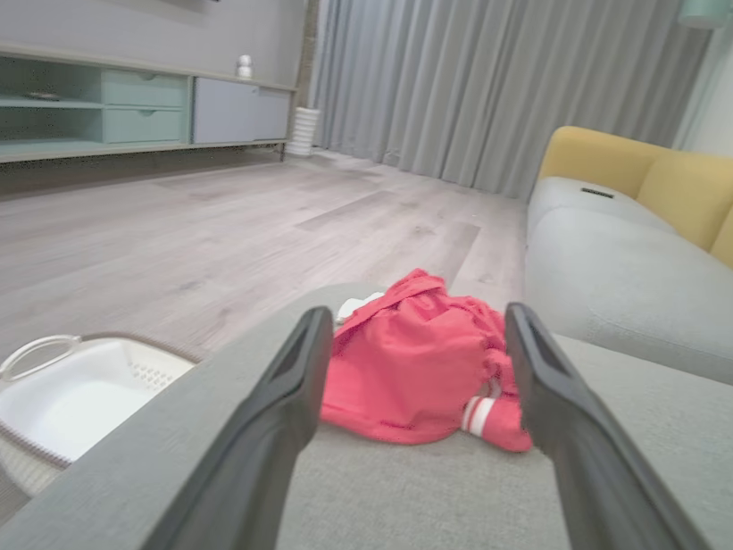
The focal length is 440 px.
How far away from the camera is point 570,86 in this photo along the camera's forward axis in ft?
10.803

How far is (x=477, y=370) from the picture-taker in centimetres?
31.2

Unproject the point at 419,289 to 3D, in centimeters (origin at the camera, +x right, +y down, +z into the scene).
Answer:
(4.7, 1.3, 38.3)

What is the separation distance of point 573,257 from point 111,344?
94.8 cm

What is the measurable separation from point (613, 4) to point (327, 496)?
3.977 meters

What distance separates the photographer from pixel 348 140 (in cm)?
403.2

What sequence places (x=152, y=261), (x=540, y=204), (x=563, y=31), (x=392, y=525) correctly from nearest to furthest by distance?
(x=392, y=525) → (x=152, y=261) → (x=540, y=204) → (x=563, y=31)

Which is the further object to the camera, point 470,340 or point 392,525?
point 470,340

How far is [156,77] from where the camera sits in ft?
6.457

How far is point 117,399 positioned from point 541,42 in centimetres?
370.0

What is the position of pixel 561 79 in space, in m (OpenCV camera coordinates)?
(1.533, -1.554, 3.301)

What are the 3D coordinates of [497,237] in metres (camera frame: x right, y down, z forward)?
(0.723, -0.205, 2.351)

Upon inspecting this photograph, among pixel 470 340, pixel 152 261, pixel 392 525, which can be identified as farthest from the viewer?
pixel 152 261

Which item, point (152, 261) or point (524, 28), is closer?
point (152, 261)

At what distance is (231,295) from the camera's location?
1.251m

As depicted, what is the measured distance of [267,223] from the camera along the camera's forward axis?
73.45 inches

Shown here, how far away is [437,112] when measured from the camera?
12.109ft

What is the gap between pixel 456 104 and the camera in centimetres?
362.3

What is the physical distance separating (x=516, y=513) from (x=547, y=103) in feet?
12.278

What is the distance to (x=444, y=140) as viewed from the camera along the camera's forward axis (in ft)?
12.288

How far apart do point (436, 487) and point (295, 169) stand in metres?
2.890

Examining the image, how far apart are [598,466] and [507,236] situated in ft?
8.204
